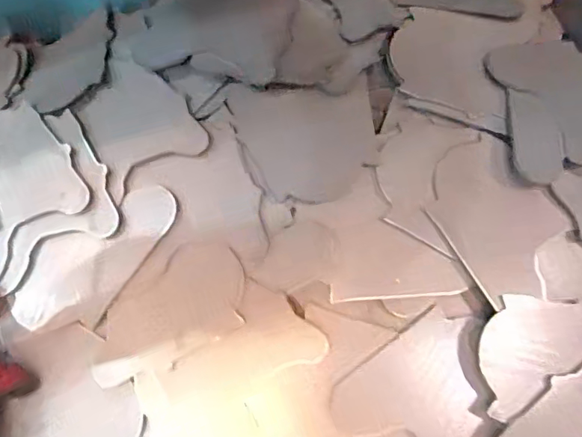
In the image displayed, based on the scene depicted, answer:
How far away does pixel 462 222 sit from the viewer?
42.1 cm

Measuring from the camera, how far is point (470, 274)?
0.412 m

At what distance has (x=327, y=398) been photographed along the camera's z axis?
15.72 inches

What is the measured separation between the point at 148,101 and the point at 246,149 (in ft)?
0.330

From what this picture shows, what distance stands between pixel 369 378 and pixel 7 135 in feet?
1.219

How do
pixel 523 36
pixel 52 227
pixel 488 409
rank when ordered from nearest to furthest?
pixel 488 409
pixel 52 227
pixel 523 36

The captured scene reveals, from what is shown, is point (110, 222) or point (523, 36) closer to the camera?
point (110, 222)

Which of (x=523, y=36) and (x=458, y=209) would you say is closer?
(x=458, y=209)

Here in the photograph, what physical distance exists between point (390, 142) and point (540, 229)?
142 mm

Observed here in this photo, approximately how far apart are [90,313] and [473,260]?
310 millimetres

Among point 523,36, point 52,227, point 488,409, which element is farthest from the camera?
point 523,36

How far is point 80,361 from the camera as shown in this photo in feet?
1.329

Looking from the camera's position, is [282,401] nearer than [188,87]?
Yes

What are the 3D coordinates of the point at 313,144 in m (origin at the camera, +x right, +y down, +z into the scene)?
(0.019, -0.063, 0.433)

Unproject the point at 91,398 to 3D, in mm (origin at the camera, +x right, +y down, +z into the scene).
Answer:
(-155, 140, 400)

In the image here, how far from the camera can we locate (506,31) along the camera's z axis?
1.566ft

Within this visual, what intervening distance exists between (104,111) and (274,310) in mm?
232

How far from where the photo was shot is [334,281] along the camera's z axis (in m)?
0.414

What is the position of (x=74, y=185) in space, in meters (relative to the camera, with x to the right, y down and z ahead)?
(-0.178, -0.027, 0.423)

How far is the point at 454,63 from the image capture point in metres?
0.462

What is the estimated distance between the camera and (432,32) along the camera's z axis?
0.473 m

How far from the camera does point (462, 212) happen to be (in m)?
0.424

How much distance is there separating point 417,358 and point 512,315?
81 millimetres
